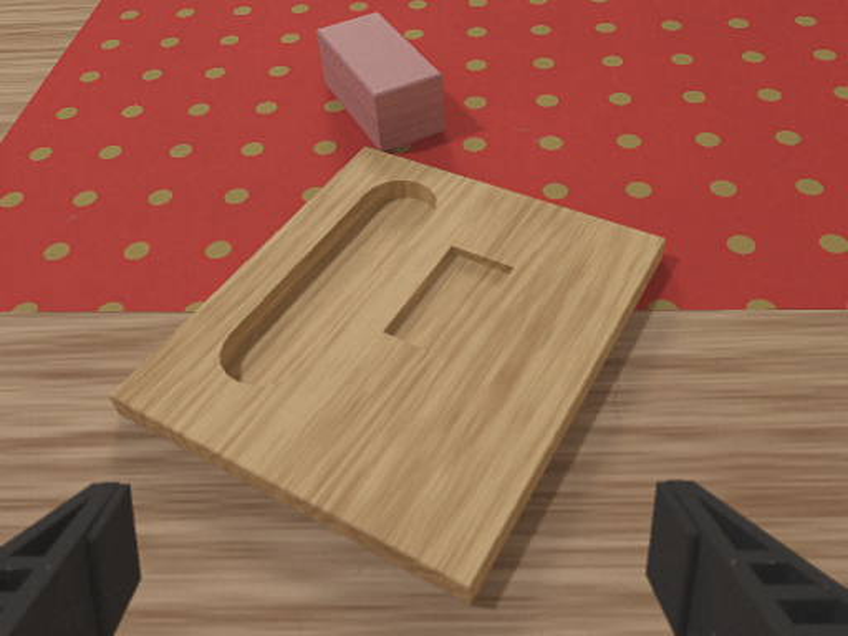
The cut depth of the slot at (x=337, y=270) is 0.8 centimeters.
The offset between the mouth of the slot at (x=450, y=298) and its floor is 0.4 centimeters.
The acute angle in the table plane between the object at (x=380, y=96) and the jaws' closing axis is 65 deg.
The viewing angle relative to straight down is 43 deg.
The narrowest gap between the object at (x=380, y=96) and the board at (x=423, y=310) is 0.8 centimeters.
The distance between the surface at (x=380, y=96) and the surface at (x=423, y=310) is 9.5 centimeters.
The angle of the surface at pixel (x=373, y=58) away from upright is 90 deg.
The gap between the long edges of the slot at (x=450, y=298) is 2.3 centimeters.
